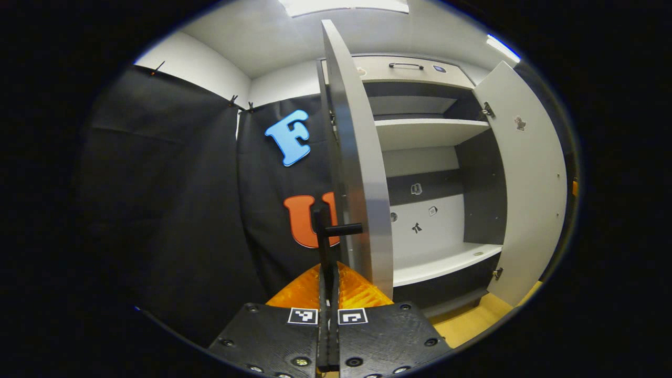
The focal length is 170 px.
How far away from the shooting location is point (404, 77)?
1.032ft

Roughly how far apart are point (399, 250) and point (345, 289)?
0.56 m

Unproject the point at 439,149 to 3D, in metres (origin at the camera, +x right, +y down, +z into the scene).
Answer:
(0.406, -0.186, 0.549)

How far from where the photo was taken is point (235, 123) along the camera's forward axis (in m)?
0.77

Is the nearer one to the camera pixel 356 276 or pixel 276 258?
pixel 356 276

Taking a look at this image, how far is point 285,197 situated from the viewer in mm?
784

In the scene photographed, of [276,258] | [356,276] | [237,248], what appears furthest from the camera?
[276,258]

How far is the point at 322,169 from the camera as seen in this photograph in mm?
804

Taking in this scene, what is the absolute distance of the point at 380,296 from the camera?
0.270 ft

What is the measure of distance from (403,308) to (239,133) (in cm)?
106.6

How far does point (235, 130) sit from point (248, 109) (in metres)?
0.25

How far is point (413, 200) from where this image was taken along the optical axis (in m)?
0.57

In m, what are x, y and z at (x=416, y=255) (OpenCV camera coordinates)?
(0.315, 0.282, 0.559)

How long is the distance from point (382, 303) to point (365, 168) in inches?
4.22

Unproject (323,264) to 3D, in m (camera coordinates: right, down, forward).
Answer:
(-0.009, 0.064, 0.119)

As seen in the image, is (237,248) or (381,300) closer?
(381,300)

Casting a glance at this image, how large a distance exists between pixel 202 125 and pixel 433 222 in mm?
1116

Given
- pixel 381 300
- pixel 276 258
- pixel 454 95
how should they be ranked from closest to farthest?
1. pixel 381 300
2. pixel 454 95
3. pixel 276 258

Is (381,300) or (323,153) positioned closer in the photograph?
(381,300)

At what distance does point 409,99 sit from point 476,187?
418 mm

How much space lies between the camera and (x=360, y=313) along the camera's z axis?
62mm

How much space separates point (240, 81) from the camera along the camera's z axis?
1.28 meters

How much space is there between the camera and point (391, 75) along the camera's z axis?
0.32 m
